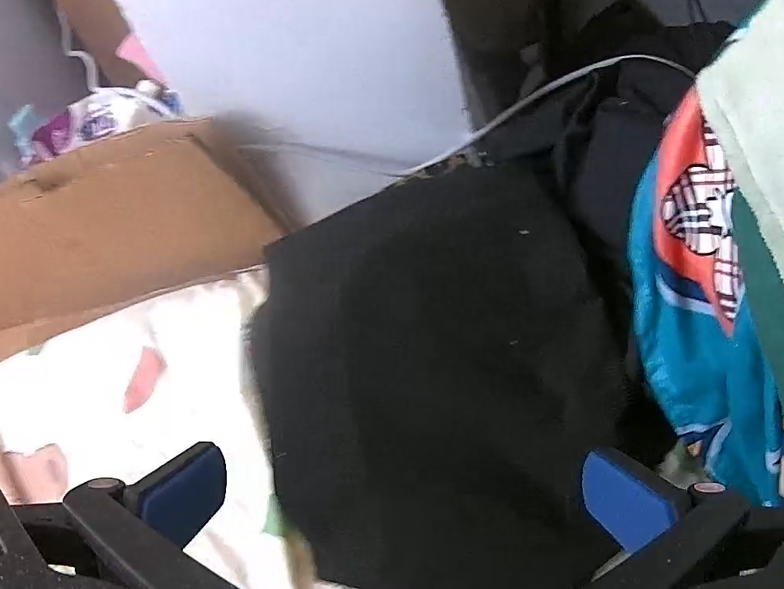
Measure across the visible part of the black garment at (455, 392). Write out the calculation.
Physical size: about 25.6 cm
Edges: (268, 425), (621, 363)
Size in the image = sqrt((621 - 268)^2 + (425 - 363)^2) = 358 px
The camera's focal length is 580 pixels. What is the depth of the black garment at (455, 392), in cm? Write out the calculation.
Depth = focal length * physical size / size in the image = 580 * 25.6 / 358 = 41.5 cm
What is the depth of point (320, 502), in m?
0.391
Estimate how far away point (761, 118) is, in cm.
17.4
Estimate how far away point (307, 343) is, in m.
0.416
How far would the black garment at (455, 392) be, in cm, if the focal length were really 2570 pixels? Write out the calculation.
Depth = focal length * physical size / size in the image = 2570 * 25.6 / 358 = 183.8 cm
